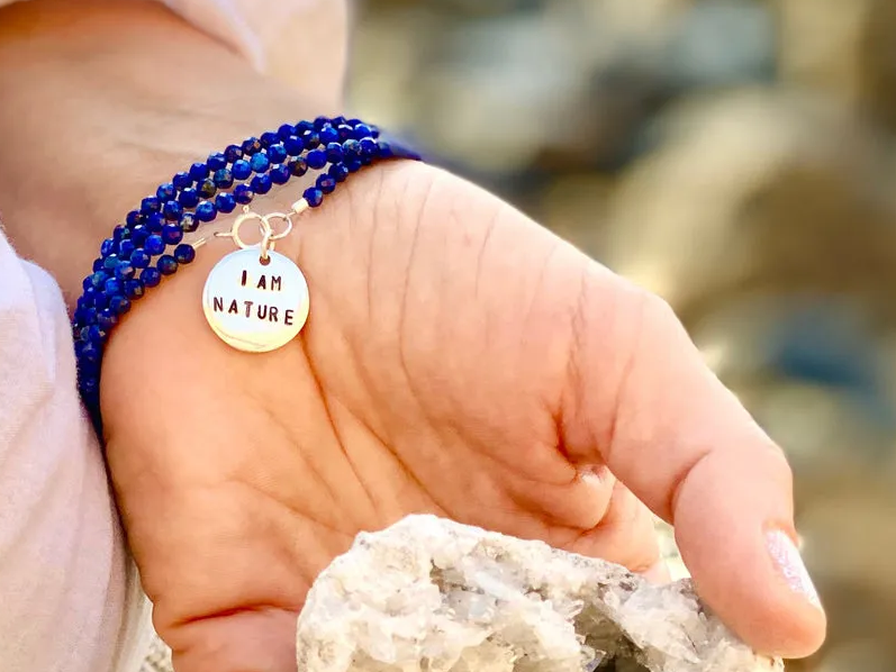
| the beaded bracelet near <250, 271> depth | 34.2 cm. |
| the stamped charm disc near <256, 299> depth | 34.0 cm. |
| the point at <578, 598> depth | 29.6 cm. |
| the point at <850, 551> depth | 45.1 cm. |
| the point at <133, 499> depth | 33.7 cm. |
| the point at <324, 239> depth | 34.6 cm. |
